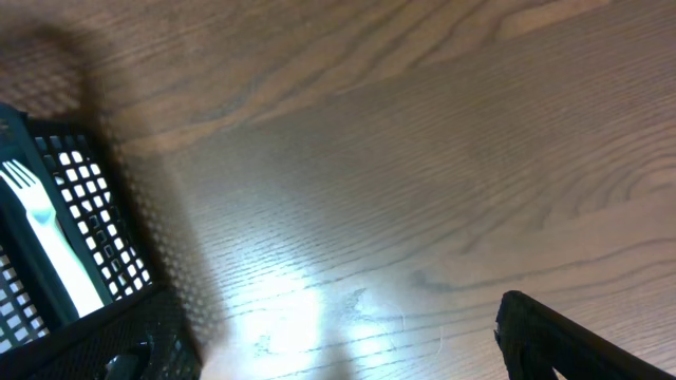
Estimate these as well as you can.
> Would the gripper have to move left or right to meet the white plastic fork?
Confirmed: left.
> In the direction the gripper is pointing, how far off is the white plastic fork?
Roughly 180 millimeters ahead of the tips.
